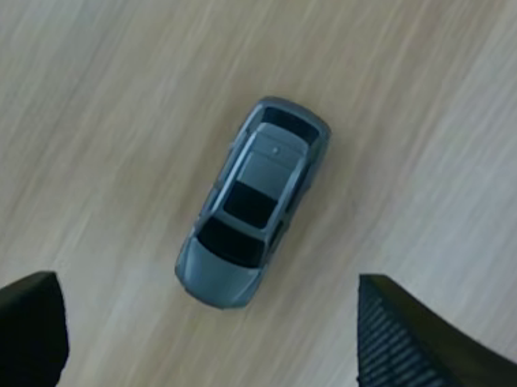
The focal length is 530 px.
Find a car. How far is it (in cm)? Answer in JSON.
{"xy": [277, 150], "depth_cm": 15.4}
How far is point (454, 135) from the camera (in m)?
0.173
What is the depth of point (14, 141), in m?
0.173
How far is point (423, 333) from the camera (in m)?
0.085
